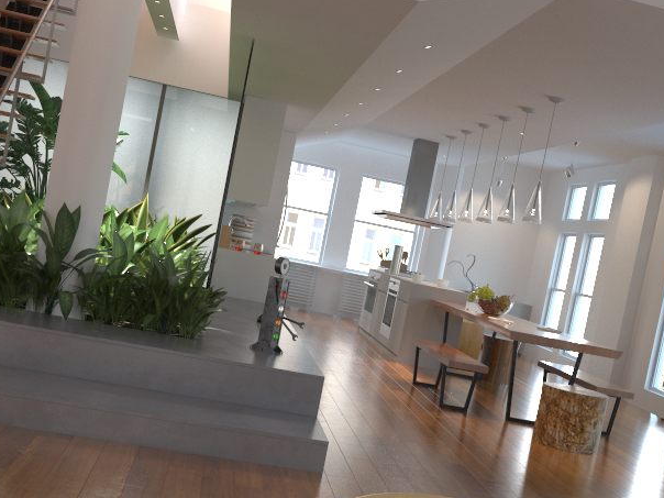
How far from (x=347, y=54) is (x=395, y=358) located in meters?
4.41

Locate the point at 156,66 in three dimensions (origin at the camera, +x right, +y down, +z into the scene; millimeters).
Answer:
(-1699, -1772, 9839)

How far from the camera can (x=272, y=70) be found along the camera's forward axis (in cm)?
763

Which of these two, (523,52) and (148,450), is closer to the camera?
(148,450)

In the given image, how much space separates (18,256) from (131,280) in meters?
0.66

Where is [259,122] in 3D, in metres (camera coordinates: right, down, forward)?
(-0.67, -1.19, 9.39)

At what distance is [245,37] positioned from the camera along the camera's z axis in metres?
6.52

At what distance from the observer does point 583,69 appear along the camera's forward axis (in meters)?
6.46

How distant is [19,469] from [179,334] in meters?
2.32

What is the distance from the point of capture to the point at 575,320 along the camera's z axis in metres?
12.4

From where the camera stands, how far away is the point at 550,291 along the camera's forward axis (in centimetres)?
1353

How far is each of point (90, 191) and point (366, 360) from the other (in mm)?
4500

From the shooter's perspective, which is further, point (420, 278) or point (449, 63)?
point (420, 278)

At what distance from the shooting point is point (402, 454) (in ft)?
17.5

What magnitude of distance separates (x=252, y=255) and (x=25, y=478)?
19.1 ft

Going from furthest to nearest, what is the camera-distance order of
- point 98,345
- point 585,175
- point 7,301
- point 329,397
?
point 585,175 > point 329,397 > point 7,301 > point 98,345

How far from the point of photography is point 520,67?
22.3 ft

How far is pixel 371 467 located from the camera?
486 centimetres

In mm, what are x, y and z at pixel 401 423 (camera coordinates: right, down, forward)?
(455, 1144, 6311)

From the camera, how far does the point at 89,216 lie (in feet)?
18.6

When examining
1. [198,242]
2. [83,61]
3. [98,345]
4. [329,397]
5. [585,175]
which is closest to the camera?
[98,345]

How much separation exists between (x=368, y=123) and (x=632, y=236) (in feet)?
11.0

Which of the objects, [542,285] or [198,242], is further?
[542,285]
